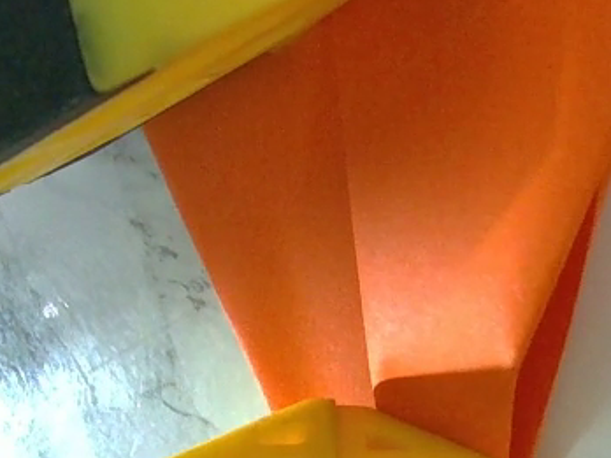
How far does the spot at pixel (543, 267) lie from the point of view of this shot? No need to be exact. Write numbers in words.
seven centimetres
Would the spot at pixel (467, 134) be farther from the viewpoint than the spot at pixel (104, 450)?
no
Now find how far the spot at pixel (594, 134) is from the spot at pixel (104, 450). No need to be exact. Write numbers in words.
eleven centimetres
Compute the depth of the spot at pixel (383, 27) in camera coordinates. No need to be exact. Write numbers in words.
eight centimetres
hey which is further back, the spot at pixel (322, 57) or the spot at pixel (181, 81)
the spot at pixel (322, 57)
